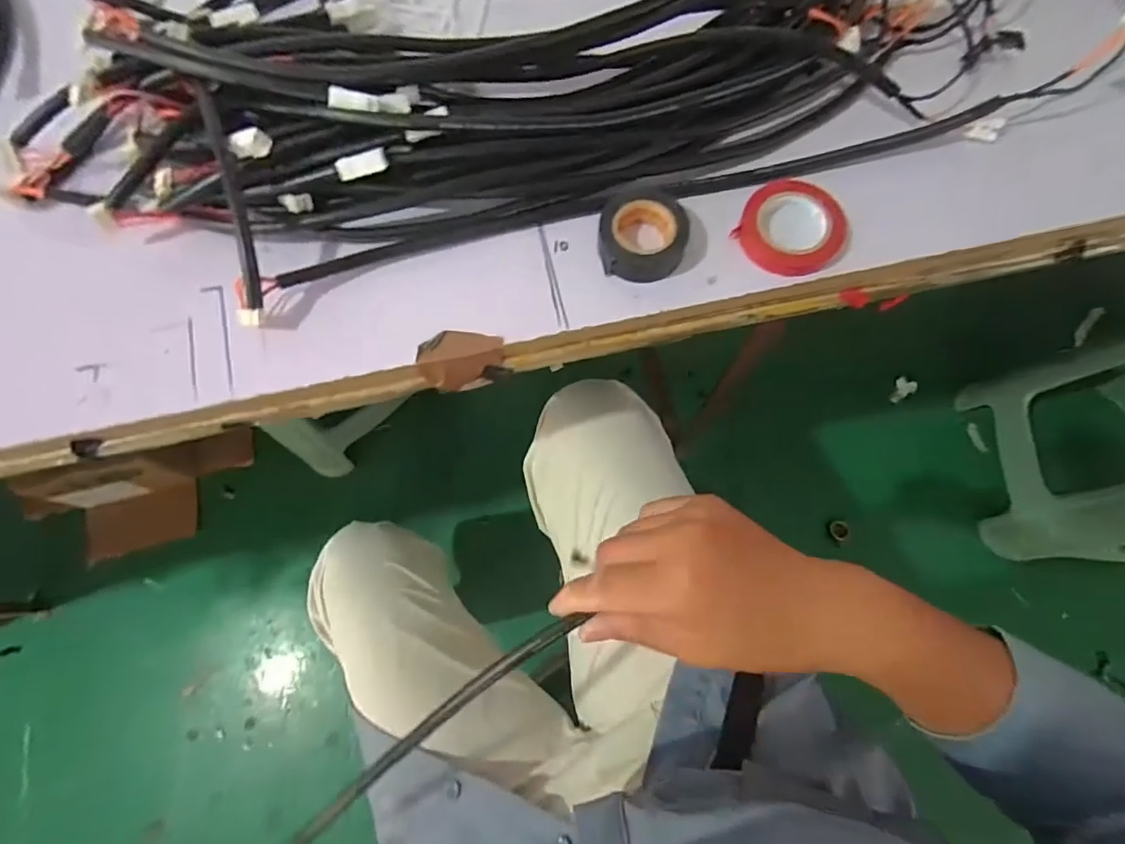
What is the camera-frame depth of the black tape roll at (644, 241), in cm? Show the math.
Edge pixels: (644, 188), (644, 283)
Real size across the view ≈ 5.6 cm
Apparent size = 283 - 188 = 95 px
Focal length ≈ 540 px
Depth = focal length * real size / apparent size = 540 * 5.6 / 95 = 31.8 cm
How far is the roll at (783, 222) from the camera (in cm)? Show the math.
Edge pixels: (731, 232), (849, 232)
Real size across the view ≈ 7.1 cm
Apparent size = 849 - 731 = 118 px
Depth = focal length * real size / apparent size = 540 * 7.1 / 118 = 32.5 cm
